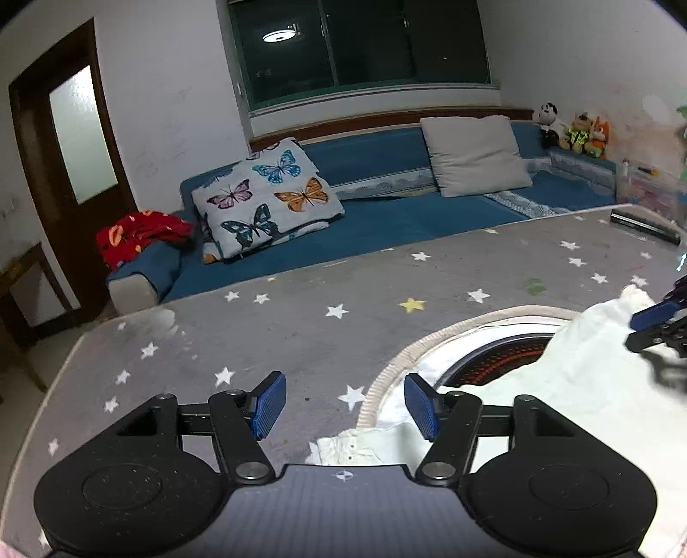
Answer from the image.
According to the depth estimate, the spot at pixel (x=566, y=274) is 1.0 feet from the camera.
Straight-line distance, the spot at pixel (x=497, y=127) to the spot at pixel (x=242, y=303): 5.2 feet.
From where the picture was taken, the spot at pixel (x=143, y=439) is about 0.2 feet away.
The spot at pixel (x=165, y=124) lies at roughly 4.0 feet from the camera.
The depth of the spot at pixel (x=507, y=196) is 4.2 feet.
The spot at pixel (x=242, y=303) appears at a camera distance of 1.2 feet.
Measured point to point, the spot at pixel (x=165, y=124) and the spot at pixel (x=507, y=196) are 5.5 feet apart.
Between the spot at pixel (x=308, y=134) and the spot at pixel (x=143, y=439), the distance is 6.0 feet.
